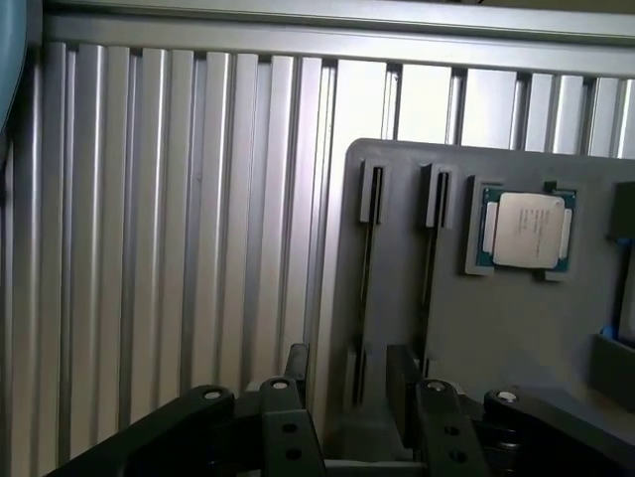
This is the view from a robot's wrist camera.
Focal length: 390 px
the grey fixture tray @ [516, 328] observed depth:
239mm
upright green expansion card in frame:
no
